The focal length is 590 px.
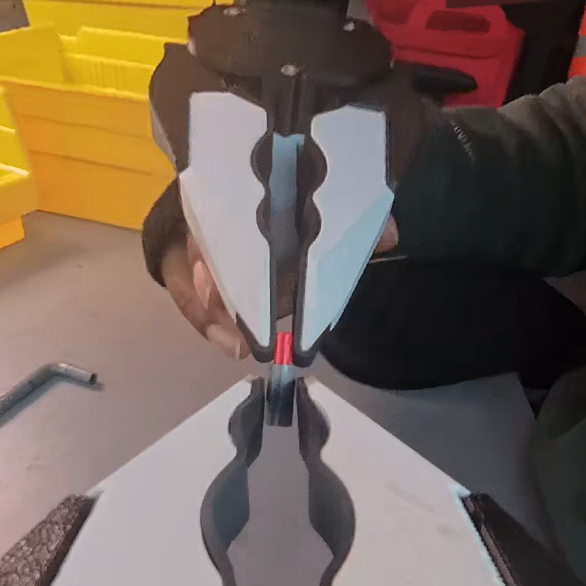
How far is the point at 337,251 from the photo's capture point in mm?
168

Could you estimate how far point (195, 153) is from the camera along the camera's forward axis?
0.191 meters

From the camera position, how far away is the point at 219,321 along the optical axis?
0.703 feet

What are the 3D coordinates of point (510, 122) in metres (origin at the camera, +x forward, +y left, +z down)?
(0.400, -0.133, -0.096)

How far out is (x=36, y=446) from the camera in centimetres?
28.1

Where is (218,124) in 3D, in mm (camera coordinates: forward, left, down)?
(202, 23, -48)

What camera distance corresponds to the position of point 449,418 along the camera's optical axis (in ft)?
1.034

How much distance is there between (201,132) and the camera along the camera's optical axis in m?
0.198

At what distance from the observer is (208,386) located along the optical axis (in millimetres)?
332

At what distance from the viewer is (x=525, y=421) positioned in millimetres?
315

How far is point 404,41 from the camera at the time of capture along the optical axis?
3.927 ft
